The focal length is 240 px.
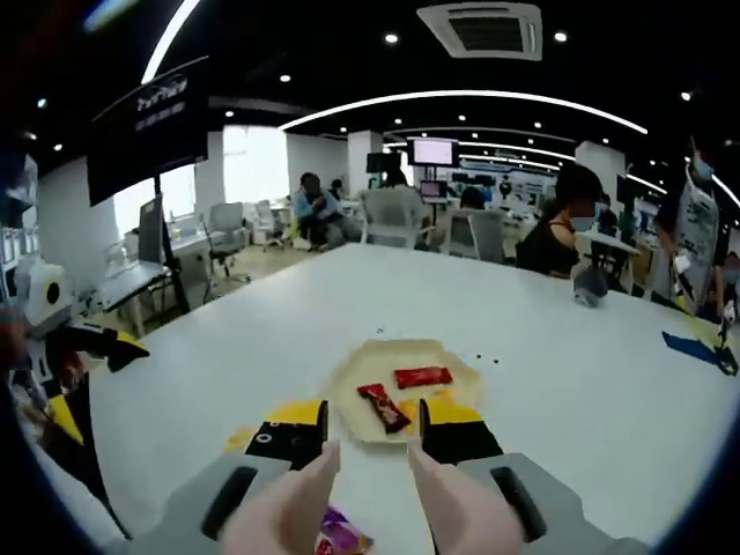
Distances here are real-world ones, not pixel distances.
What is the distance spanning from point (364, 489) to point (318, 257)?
2.847ft

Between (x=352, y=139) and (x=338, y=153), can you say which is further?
(x=338, y=153)

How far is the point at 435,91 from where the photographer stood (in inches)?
106.59

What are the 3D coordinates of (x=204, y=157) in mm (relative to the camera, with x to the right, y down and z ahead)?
(-478, -361, 493)

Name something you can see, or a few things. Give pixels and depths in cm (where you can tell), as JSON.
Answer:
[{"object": "tray", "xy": [457, 393], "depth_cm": 30.7}, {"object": "table", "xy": [578, 393]}]

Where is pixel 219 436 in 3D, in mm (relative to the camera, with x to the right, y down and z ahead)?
(-209, 202, 234)

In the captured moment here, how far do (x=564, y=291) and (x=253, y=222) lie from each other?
4.795 meters

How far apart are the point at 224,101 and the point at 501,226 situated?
421.9cm

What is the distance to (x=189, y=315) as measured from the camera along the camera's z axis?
1.754 ft

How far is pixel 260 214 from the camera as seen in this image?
410.1 centimetres

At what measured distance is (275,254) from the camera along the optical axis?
3782 mm

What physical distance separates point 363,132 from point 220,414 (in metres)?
6.518

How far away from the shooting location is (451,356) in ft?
1.183

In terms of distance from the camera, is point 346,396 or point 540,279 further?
point 540,279

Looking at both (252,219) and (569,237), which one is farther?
(252,219)

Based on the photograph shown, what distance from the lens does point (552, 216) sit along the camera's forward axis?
0.760 meters

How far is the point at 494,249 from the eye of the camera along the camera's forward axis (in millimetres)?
1146

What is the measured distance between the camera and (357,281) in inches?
28.39
